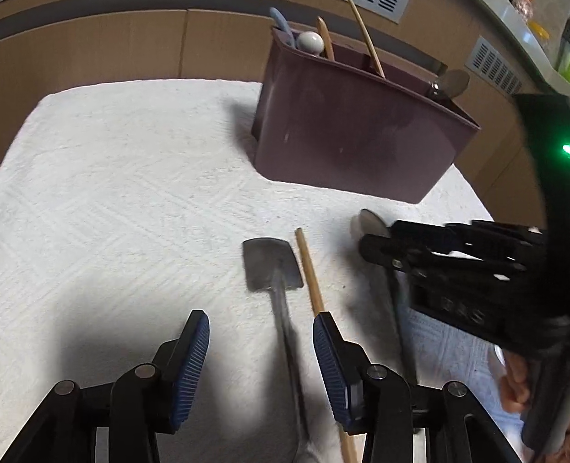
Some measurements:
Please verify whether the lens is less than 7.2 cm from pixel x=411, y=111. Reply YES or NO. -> NO.
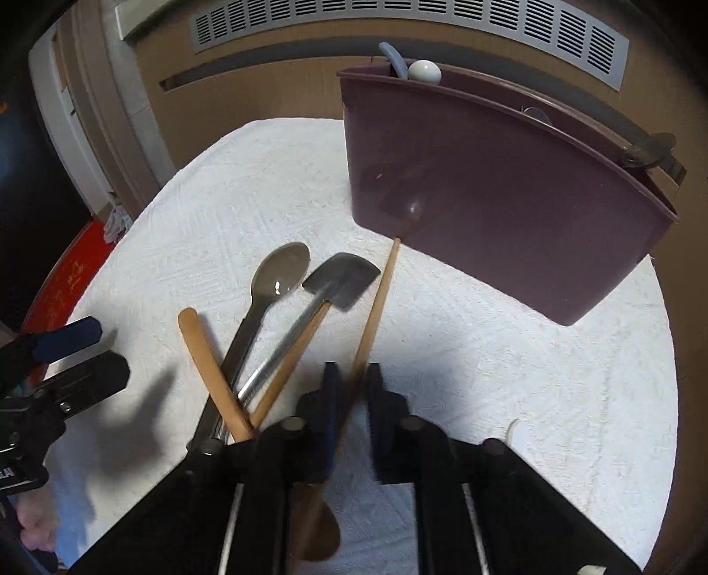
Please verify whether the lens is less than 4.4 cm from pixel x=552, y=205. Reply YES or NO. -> NO.
